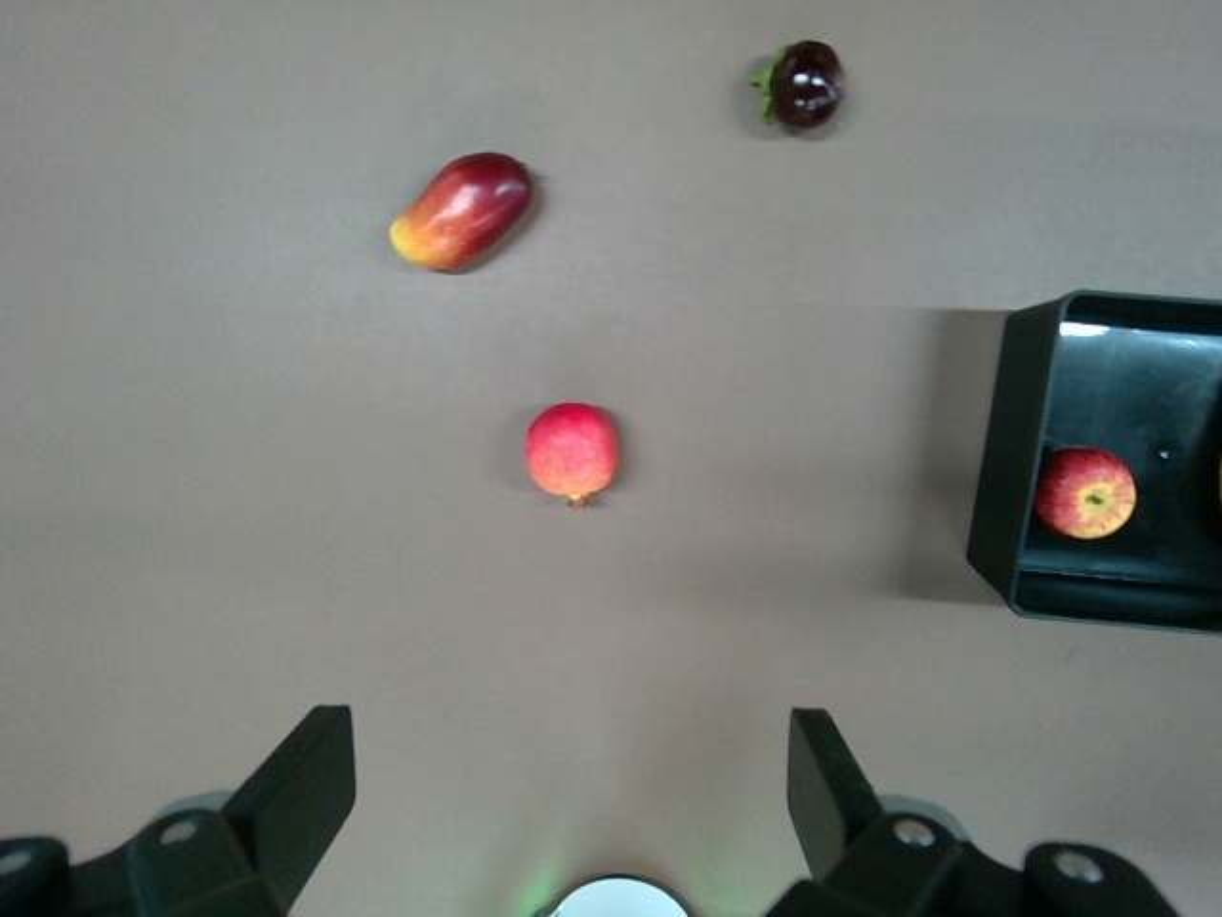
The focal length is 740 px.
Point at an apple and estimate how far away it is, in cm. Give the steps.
Position in the image: (1085, 493)
Opposite edges: (1085, 449), (1085, 539)
Size in pixels = 539 - 449 = 90 px
Actual size ≈ 7.1 cm
Depth = focal length * actual size / size in pixels = 740 * 7.1 / 90 = 58.4 cm
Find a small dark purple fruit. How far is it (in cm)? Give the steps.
Position in the image: (806, 83)
Opposite edges: (795, 44), (811, 128)
Size in pixels = sqrt((811 - 795)^2 + (128 - 44)^2) = 86 px
Actual size ≈ 6.0 cm
Depth = focal length * actual size / size in pixels = 740 * 6.0 / 86 = 51.6 cm
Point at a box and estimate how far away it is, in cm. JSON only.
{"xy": [1003, 459], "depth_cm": 59.2}
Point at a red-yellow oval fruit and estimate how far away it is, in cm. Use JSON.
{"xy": [461, 211], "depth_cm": 57.2}
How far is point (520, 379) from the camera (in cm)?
64.5
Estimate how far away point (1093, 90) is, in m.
0.58
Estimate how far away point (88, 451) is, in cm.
67.6
